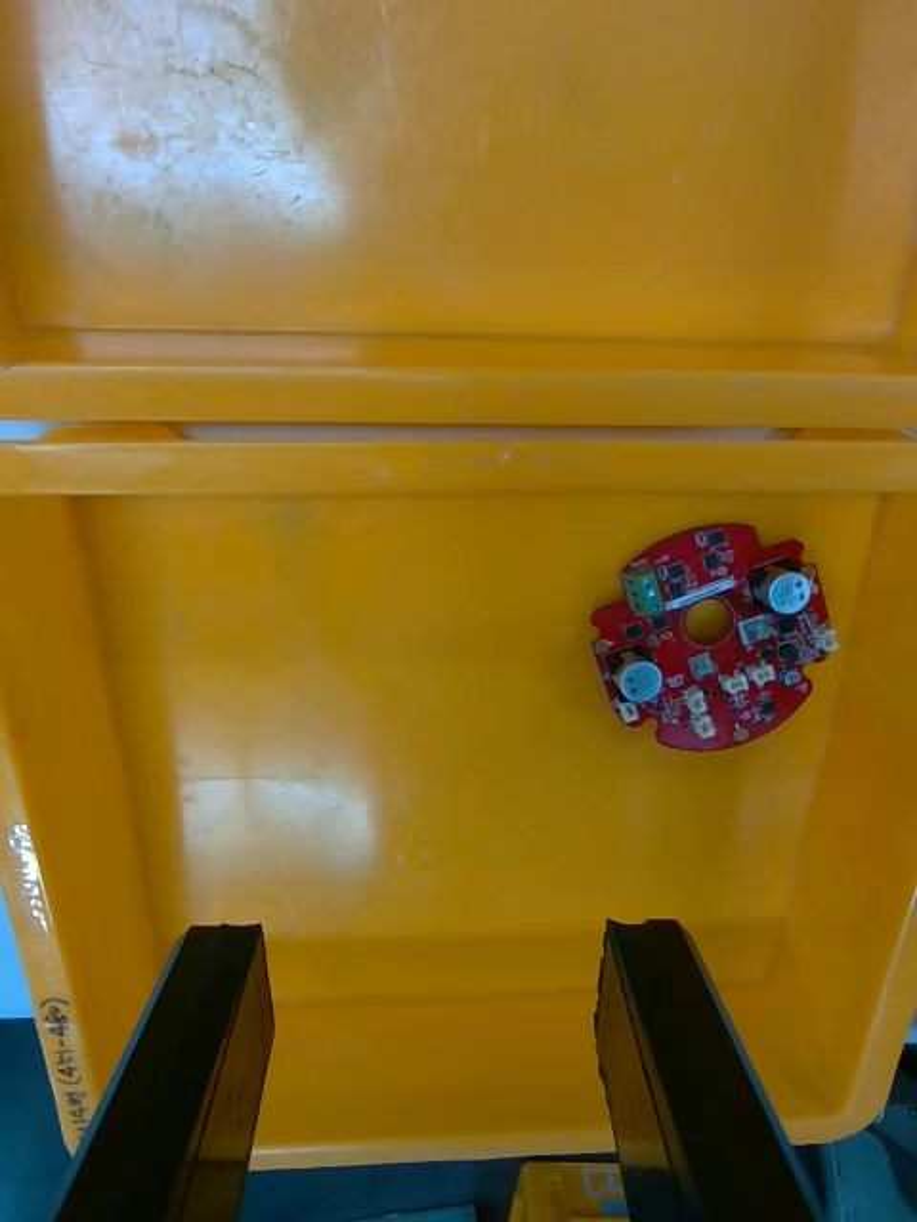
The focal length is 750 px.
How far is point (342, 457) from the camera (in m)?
0.20
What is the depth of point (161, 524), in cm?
27.3
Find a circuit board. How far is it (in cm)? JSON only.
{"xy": [713, 634], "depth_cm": 29.9}
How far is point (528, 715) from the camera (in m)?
0.31
